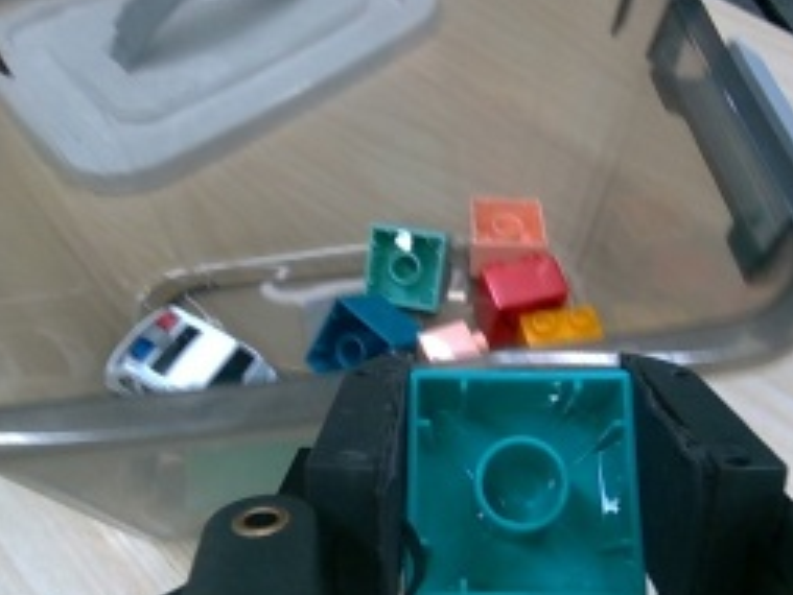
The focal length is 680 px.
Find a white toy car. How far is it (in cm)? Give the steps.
Position in the image: (177, 355)
Endpoints: (115, 353), (246, 344)
Apparent size = √((246 - 115)² + (353 - 344)²) = 131 px
Physical size ≈ 4.7 cm
Distance from the camera = focal length × physical size / apparent size = 680 × 4.7 / 131 = 24.4 cm
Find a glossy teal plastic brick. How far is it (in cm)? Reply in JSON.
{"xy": [525, 512], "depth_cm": 9.3}
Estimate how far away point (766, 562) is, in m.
0.074
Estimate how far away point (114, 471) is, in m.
0.164
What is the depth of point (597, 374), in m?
0.095
